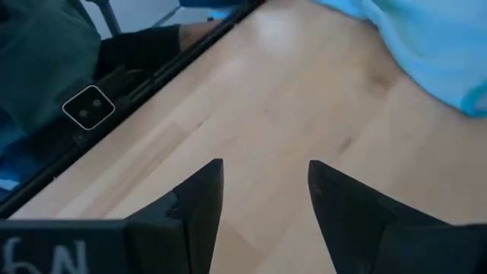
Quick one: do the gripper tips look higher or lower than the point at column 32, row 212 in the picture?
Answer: higher
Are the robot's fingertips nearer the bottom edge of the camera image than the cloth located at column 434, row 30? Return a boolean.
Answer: true
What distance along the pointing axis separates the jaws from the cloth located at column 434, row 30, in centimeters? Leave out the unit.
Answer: 19.9
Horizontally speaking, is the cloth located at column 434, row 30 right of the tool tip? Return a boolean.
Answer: true
